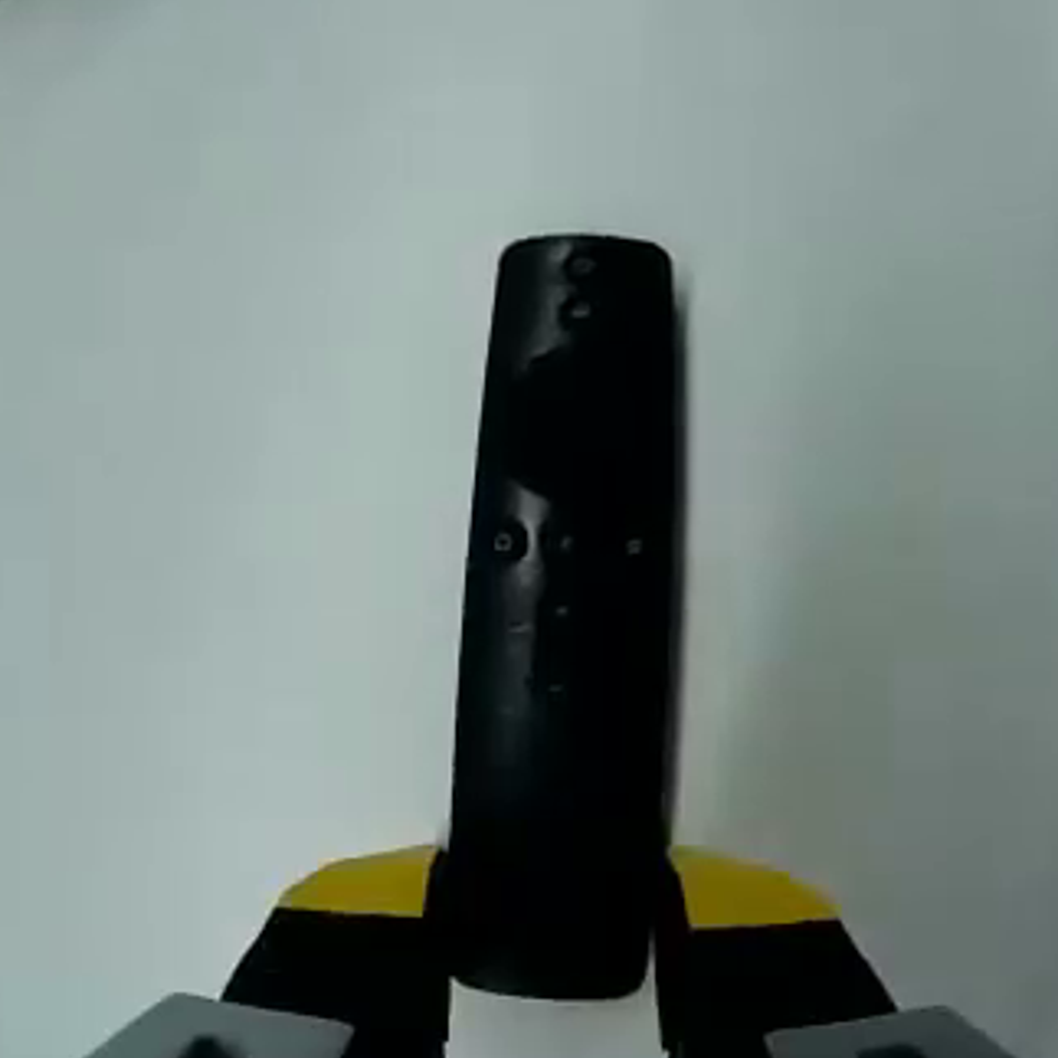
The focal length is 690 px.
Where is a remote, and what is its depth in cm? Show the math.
Location: (565, 601)
Endpoints: (463, 606), (678, 629)
Span in pixels = √((678 - 463)² + (629 - 606)²) = 216 px
True span ≈ 3.8 cm
Depth = focal length × true span / span in pixels = 690 × 3.8 / 216 = 12.1 cm
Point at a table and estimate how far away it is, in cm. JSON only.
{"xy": [70, 519], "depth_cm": 14.5}
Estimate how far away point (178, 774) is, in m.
0.129
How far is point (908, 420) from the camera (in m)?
0.140
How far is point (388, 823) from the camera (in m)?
0.125
